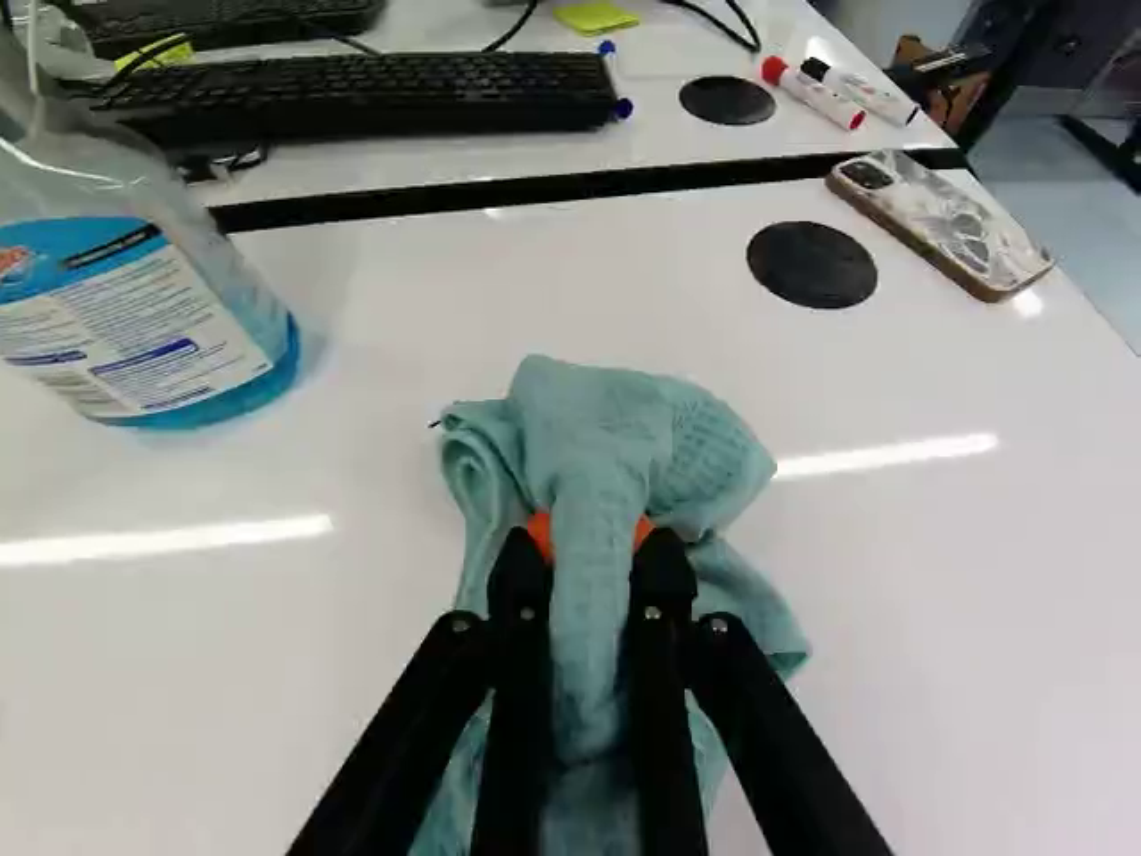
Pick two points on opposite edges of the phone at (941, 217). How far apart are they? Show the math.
Real size ≈ 16.1 cm
Endpoints: (859, 157), (1030, 283)
Size in pixels = √((1030 − 859)² + (283 − 157)²) = 212 px
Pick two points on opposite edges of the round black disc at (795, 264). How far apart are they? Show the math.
Real size ≈ 9.0 cm
Endpoints: (749, 264), (874, 264)
Size in pixels = 874 − 749 = 125 px
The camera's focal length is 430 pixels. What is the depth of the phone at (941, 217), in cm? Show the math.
Depth = focal length × real size / size in pixels = 430 × 16.1 / 212 = 32.7 cm
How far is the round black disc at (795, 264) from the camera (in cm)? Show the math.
Depth = focal length × real size / size in pixels = 430 × 9.0 / 125 = 31.0 cm
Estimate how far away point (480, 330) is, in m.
0.27
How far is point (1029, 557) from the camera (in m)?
0.20
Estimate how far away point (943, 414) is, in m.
0.24
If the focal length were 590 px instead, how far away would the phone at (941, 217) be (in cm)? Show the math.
Depth = focal length × real size / size in pixels = 590 × 16.1 / 212 = 44.8 cm
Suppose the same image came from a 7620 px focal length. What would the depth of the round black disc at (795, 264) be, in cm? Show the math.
Depth = focal length × real size / size in pixels = 7620 × 9.0 / 125 = 548.6 cm
